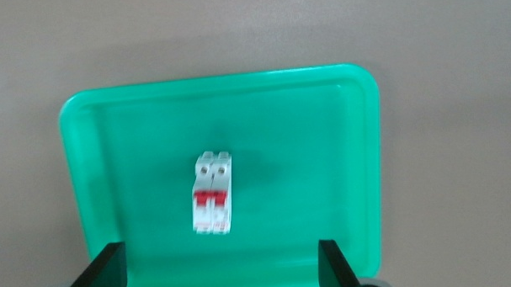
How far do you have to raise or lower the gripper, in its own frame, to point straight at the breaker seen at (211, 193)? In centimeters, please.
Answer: Down 2.1 centimeters
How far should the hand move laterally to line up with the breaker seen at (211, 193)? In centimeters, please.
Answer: Left 1.9 centimeters
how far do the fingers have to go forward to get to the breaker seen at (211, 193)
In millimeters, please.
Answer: Approximately 151 millimeters
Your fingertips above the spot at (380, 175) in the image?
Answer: No
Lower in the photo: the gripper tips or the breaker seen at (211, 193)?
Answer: The gripper tips
